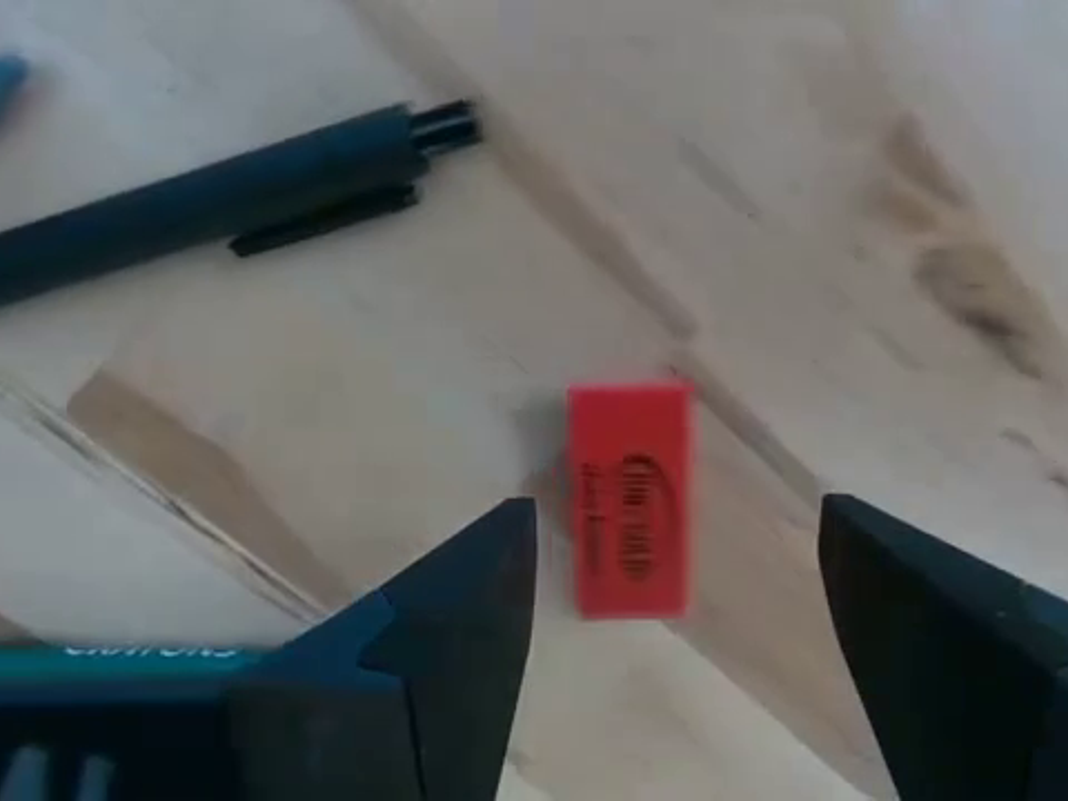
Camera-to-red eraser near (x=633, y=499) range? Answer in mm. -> Roughly 124 millimeters from the viewpoint.
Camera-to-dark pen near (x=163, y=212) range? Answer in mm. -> Roughly 107 millimeters from the viewpoint.
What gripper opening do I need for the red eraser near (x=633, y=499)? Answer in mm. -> Maybe 20 millimeters.
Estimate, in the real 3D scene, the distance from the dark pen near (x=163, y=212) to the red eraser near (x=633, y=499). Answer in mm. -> I'd say 85 millimeters.
